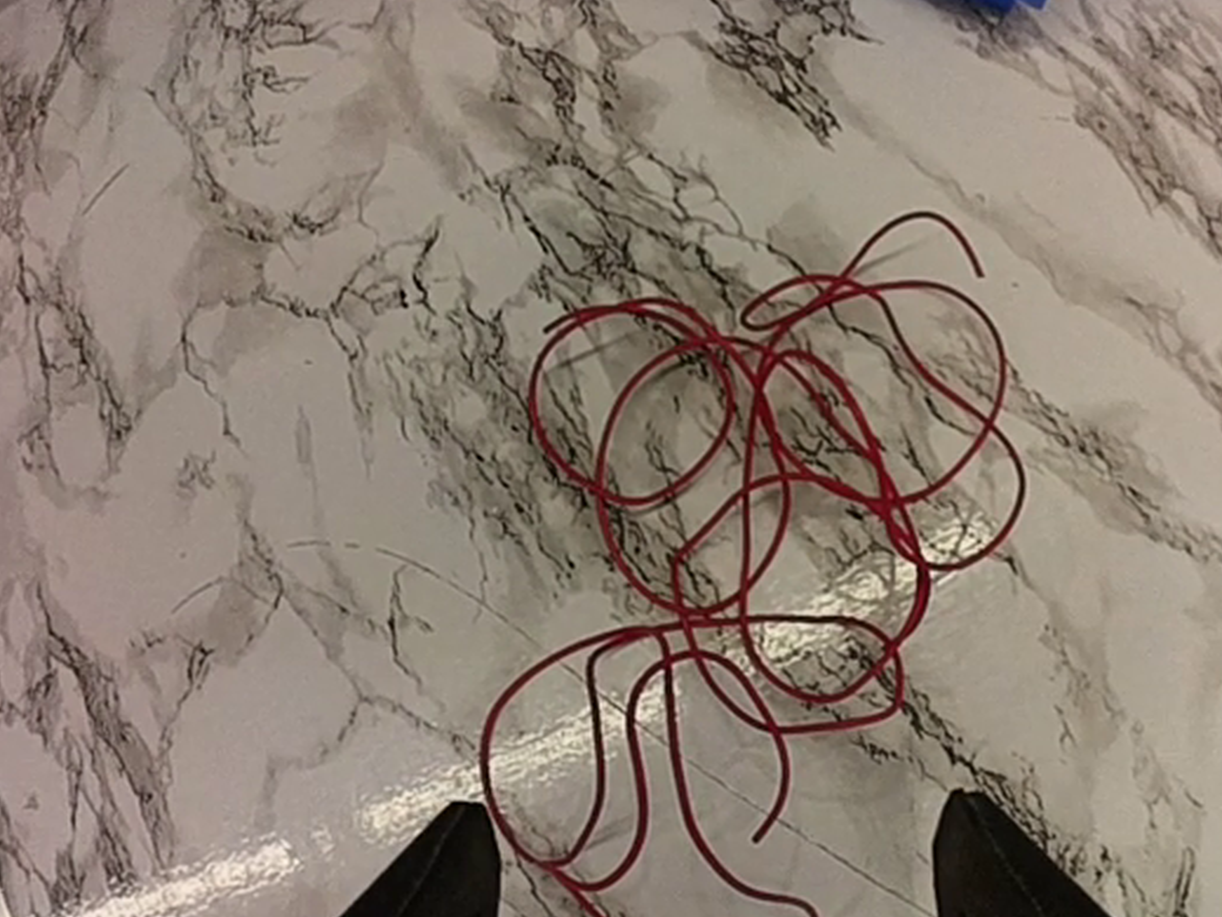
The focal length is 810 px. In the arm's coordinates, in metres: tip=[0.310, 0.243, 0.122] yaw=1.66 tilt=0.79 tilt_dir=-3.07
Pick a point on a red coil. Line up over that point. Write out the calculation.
Red coil: at (743, 363)
Where the gripper would land: (709, 775)
Offset right in the image: about 0.010 m
Offset up in the image: about 0.116 m
Image right, in the arm's axes = (cos(yaw), sin(yaw)) = (cos(1.66), sin(1.66)) = (-0.089, 0.996)
Image up, in the arm's axes = (-sin(yaw), cos(yaw)) = (-0.996, -0.089)
Move = offset right * image right + offset up * image up = 0.010 * (-0.089, 0.996) + 0.116 * (-0.996, -0.089) = (-0.116, 0.000) m
Goal = tip + move = (0.310, 0.243) + (-0.116, 0.000) = (0.194, 0.243) m
Distance to move = sqrt((-0.116)^2 + 0.000^2) = 0.116 m
Lined up to begin with (within 0.02 m)? 0.116 >= 0.02, so no
